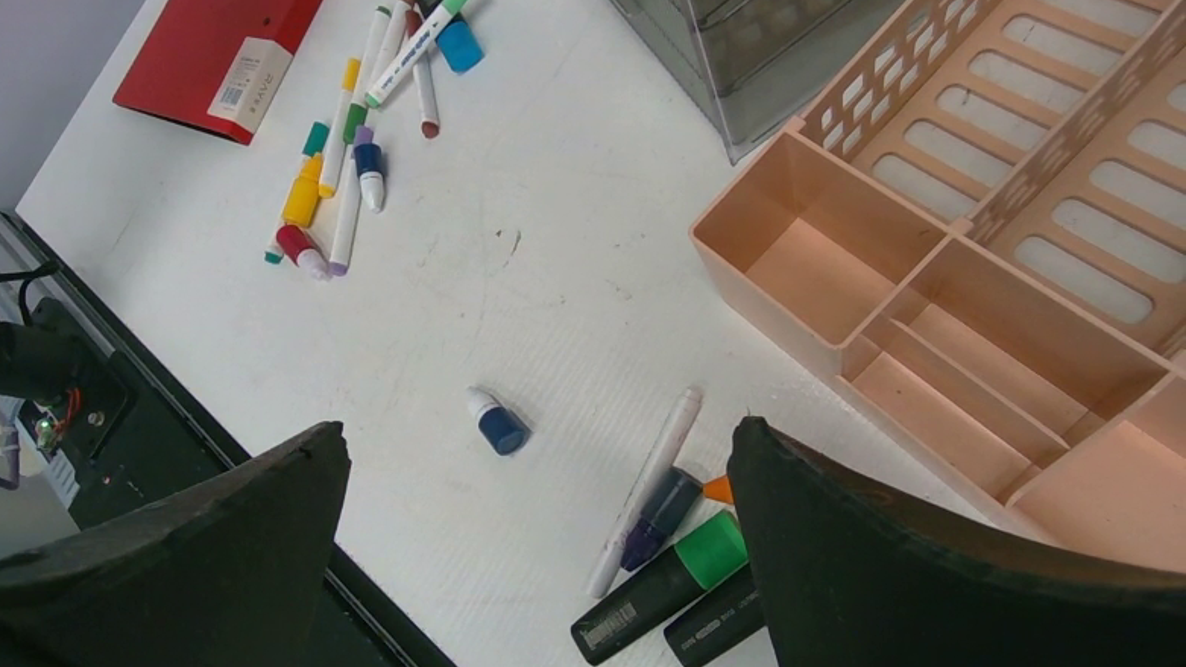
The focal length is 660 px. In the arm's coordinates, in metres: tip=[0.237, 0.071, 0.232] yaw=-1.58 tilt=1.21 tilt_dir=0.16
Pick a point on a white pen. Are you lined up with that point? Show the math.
White pen: at (682, 415)
Going straight down, the gripper lands at: (711, 500)
Error right in the picture: about -0.013 m
Error up in the picture: about 0.046 m
Picture right, in the arm's axes = (cos(yaw), sin(yaw)) = (cos(-1.58), sin(-1.58)) = (-0.009, -1.000)
Picture up, in the arm's axes = (-sin(yaw), cos(yaw)) = (1.000, -0.009)
Move = error right * picture right + error up * picture up = -0.013 * (-0.009, -1.000) + 0.046 * (1.000, -0.009) = (0.046, 0.013) m
Goal = tip + move = (0.237, 0.071) + (0.046, 0.013) = (0.283, 0.084) m
Distance to move = sqrt(0.046^2 + 0.013^2) = 0.048 m
Lined up (within 0.02 m)? 0.048 >= 0.02, so no
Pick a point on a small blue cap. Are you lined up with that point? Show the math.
Small blue cap: at (503, 430)
Going straight down, the gripper lands at: (711, 500)
Error right in the picture: about -0.114 m
Error up in the picture: about 0.042 m
Picture right, in the arm's axes = (cos(yaw), sin(yaw)) = (cos(-1.58), sin(-1.58)) = (-0.009, -1.000)
Picture up, in the arm's axes = (-sin(yaw), cos(yaw)) = (1.000, -0.009)
Move = error right * picture right + error up * picture up = -0.114 * (-0.009, -1.000) + 0.042 * (1.000, -0.009) = (0.043, 0.114) m
Goal = tip + move = (0.237, 0.071) + (0.043, 0.114) = (0.280, 0.185) m
Distance to move = sqrt(0.043^2 + 0.114^2) = 0.122 m
Lined up (within 0.02 m)? 0.122 >= 0.02, so no
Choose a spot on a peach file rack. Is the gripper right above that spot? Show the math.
Peach file rack: at (942, 237)
Going straight down, the gripper lands at: (711, 500)
Error right in the picture: about 0.109 m
Error up in the picture: about 0.091 m
Picture right, in the arm's axes = (cos(yaw), sin(yaw)) = (cos(-1.58), sin(-1.58)) = (-0.009, -1.000)
Picture up, in the arm's axes = (-sin(yaw), cos(yaw)) = (1.000, -0.009)
Move = error right * picture right + error up * picture up = 0.109 * (-0.009, -1.000) + 0.091 * (1.000, -0.009) = (0.090, -0.110) m
Goal = tip + move = (0.237, 0.071) + (0.090, -0.110) = (0.327, -0.039) m
Distance to move = sqrt(0.090^2 + (-0.110)^2) = 0.142 m
Lined up (within 0.02 m)? 0.142 >= 0.02, so no
